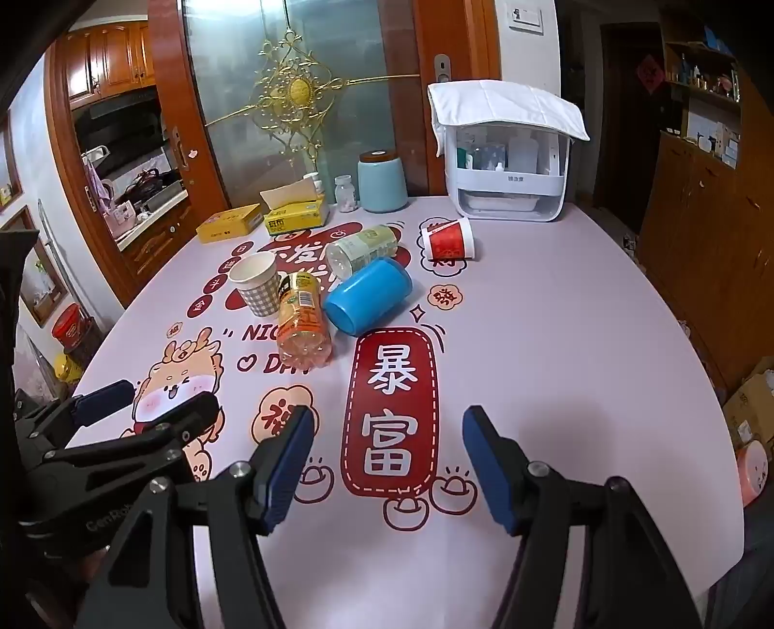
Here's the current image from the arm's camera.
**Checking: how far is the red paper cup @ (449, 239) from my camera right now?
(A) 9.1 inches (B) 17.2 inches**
B

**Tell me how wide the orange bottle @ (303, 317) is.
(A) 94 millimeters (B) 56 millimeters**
B

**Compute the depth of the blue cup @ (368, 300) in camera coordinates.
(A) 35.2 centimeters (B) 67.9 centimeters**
A

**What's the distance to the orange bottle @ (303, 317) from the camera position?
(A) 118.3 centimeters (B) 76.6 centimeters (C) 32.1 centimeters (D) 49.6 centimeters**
C

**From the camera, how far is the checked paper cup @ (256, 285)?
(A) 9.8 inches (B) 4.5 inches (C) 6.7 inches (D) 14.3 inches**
D

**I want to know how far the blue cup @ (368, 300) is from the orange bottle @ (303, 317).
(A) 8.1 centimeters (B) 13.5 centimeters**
A

